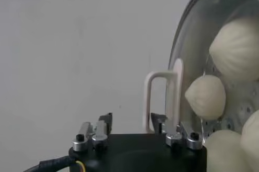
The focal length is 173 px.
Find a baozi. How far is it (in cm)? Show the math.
Location: (243, 47)
Edges: (231, 79), (255, 19)
Size in the image = sqrt((255 - 231)^2 + (79 - 19)^2) = 65 px
Actual size: about 7.5 cm
Depth = focal length * actual size / size in the image = 173 * 7.5 / 65 = 20.0 cm
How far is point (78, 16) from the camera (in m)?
0.520
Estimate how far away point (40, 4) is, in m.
0.519
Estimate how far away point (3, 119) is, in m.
0.550
